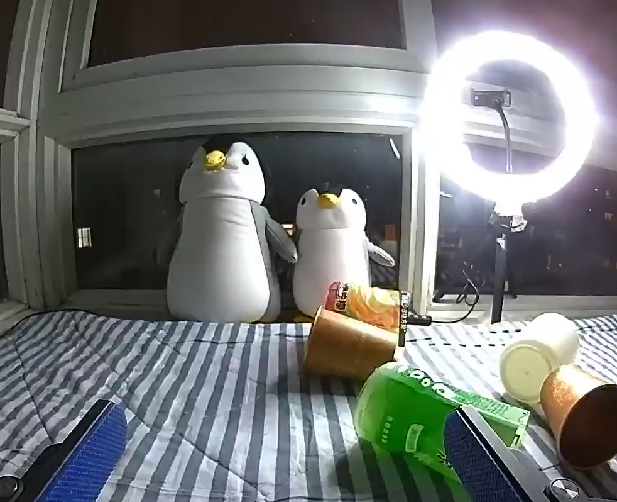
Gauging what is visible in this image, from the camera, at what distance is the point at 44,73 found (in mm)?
613

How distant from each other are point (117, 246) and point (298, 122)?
0.448 meters

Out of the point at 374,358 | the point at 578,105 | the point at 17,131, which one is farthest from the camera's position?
the point at 17,131

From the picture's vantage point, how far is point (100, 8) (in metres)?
0.657

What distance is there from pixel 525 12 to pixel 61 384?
1102 millimetres

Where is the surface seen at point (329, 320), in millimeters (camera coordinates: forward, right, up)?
(401, 22, -73)

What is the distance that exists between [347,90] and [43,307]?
0.745 metres

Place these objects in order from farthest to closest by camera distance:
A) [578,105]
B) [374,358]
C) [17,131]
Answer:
[17,131]
[578,105]
[374,358]

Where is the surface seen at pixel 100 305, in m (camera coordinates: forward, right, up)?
(0.706, -0.424, -0.104)

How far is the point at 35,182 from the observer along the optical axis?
2.113ft

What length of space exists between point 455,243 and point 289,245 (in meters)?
0.305

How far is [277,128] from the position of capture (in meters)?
0.680

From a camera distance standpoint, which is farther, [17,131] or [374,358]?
[17,131]

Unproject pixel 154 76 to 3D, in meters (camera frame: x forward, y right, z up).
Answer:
(0.621, -0.274, 0.328)

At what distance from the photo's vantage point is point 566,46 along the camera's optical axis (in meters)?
0.668

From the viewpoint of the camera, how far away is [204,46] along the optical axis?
26.41 inches

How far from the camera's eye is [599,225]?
716 mm

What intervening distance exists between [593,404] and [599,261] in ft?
2.214

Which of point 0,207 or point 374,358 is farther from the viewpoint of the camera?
point 0,207

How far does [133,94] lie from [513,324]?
0.776 m

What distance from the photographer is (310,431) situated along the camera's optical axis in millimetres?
311

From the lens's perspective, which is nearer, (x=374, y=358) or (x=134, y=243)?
(x=374, y=358)

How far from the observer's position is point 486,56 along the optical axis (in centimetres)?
55.5
